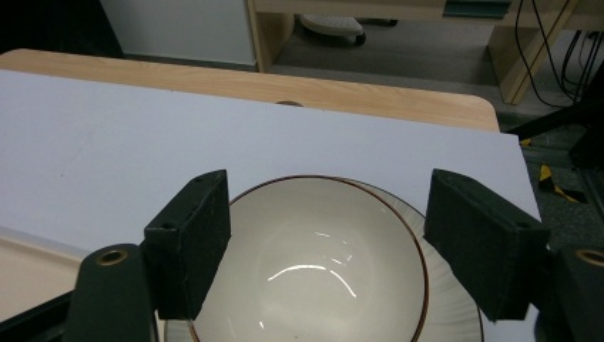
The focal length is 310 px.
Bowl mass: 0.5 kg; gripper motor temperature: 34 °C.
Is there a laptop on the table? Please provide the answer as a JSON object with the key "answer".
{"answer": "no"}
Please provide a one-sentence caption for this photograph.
A pale, dark-rimmed bowl rests on a plate between the dark fingers of a gripper.
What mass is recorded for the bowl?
0.5 kg
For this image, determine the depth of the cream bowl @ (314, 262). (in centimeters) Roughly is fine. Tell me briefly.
Around 22 cm.
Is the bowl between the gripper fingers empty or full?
The bowl is empty.
